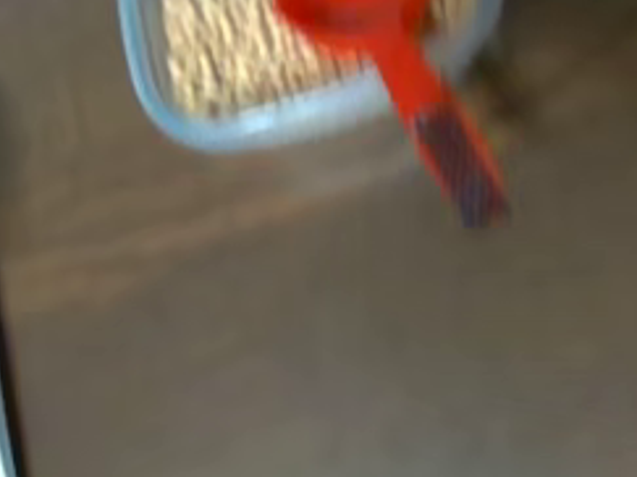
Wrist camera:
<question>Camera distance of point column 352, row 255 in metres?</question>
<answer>0.397</answer>
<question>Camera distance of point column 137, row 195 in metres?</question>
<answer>0.434</answer>
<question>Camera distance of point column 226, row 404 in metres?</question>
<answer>0.400</answer>
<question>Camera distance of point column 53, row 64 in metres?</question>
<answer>0.465</answer>
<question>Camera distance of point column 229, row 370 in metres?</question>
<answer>0.403</answer>
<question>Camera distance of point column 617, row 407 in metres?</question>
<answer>0.354</answer>
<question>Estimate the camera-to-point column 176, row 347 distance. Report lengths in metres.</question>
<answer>0.413</answer>
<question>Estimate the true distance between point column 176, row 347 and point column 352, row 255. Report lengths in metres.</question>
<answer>0.097</answer>
